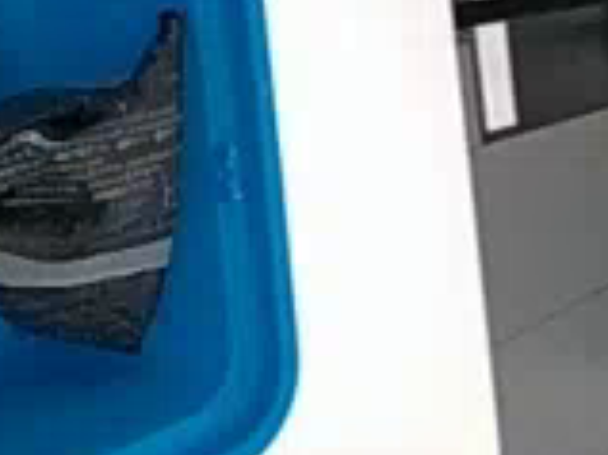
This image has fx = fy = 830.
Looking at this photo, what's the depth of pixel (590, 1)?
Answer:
139.8 cm.
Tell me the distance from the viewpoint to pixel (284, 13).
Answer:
30.5 cm.
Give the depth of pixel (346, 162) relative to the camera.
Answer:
33.2 cm.
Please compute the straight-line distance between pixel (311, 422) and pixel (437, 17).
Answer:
18.0 cm.
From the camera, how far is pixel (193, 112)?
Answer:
20.2 cm.
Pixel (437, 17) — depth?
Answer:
36.7 cm.
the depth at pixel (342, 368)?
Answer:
33.8 cm.
